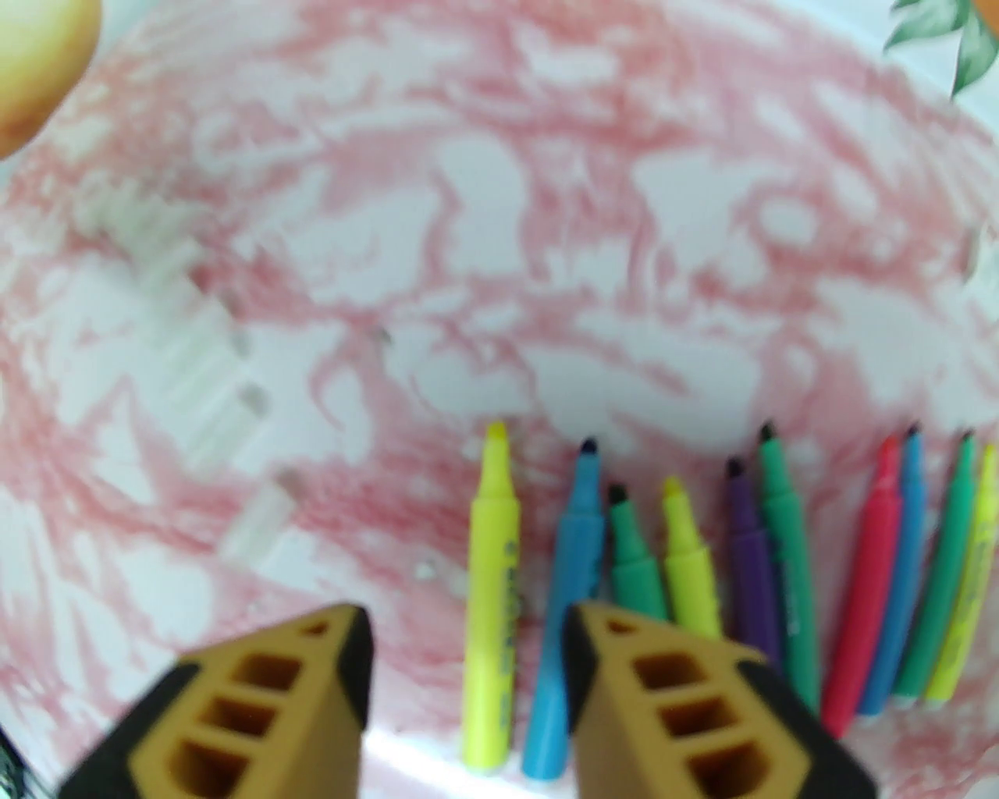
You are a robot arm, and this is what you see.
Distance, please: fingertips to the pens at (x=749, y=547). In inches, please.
4 in

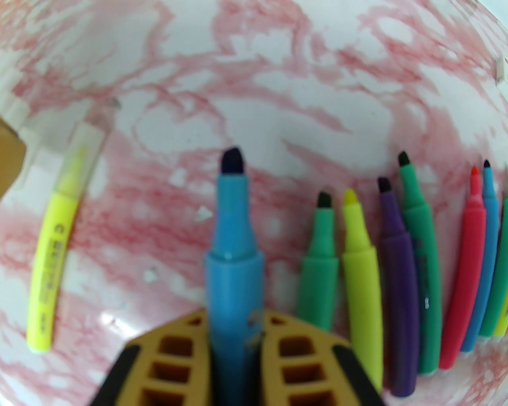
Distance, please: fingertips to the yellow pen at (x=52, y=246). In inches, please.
4 in

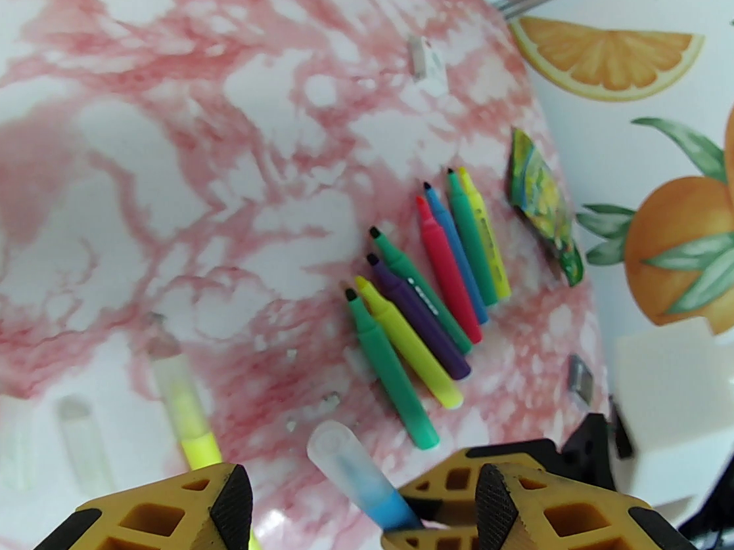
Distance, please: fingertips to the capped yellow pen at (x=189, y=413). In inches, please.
4 in

